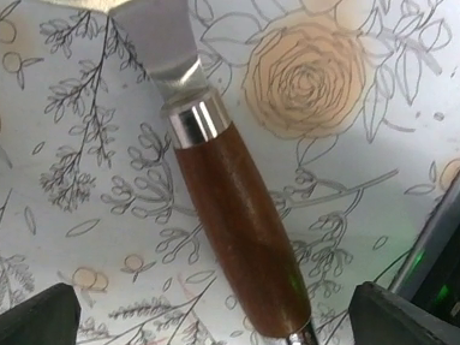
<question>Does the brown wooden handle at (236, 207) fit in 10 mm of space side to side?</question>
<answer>No</answer>
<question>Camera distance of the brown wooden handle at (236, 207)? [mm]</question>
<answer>Roughly 162 mm</answer>
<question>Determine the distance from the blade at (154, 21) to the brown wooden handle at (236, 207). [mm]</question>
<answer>Roughly 61 mm</answer>
